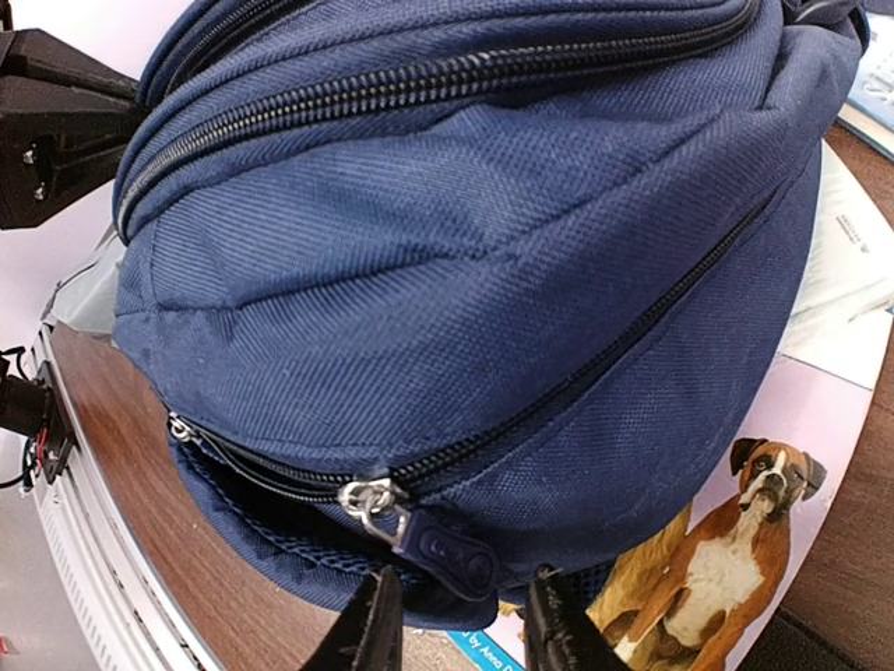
If I tell someone to run a cable straight from the camera to one object, which needs more cable, the book @ (815, 397) or the zip @ (497, 70)?
the book
If the image were wrongly displayed as its mirror image, which way would one look from the zip @ (497, 70) to find the book @ (815, 397), left or right?
left
Suppose the book @ (815, 397) is slid to the right in the camera's view while the gripper stays still. Relative to the gripper, is the book @ (815, 397) moving toward it or away from it?
away from it
With one ping from a sonar on the camera, would it pick up the echo off the book @ (815, 397) after the one off the zip @ (497, 70)?
yes
